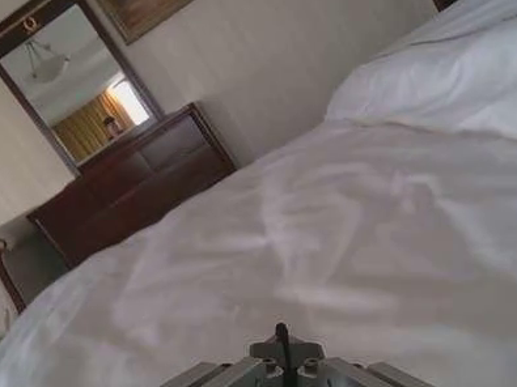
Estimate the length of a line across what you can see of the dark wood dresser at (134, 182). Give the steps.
Real size ≈ 113.4 cm
Edges: (48, 238), (211, 133)
Size in pixels = √((211 − 48)² + (238 − 133)²) = 194 px
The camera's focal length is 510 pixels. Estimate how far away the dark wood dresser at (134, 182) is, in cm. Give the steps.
Depth = focal length × real size / size in pixels = 510 × 113.4 / 194 = 298.1 cm
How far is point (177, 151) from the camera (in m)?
2.89
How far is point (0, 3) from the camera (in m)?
3.06
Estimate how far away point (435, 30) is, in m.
0.91
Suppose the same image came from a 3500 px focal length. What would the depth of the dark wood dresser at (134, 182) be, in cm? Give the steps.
Depth = focal length × real size / size in pixels = 3500 × 113.4 / 194 = 2045.9 cm
